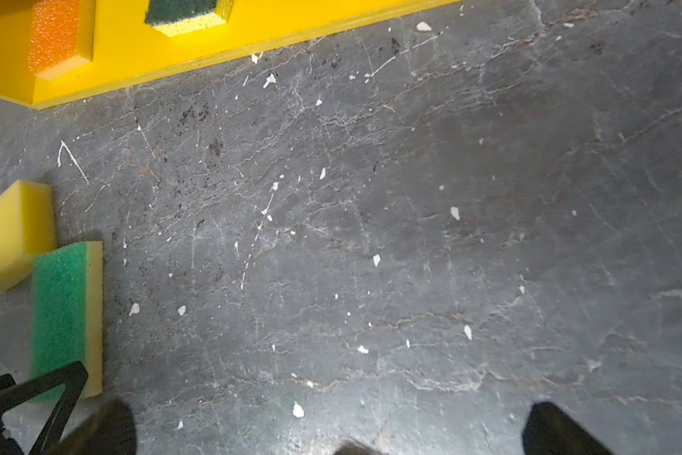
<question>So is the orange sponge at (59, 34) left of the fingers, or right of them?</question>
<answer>Left</answer>
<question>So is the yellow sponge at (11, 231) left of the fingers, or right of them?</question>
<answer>Left</answer>
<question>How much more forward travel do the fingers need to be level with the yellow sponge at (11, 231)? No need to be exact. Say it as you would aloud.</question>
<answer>Ten inches</answer>
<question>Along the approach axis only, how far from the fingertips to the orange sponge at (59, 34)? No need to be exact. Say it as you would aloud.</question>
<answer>Thirteen inches</answer>
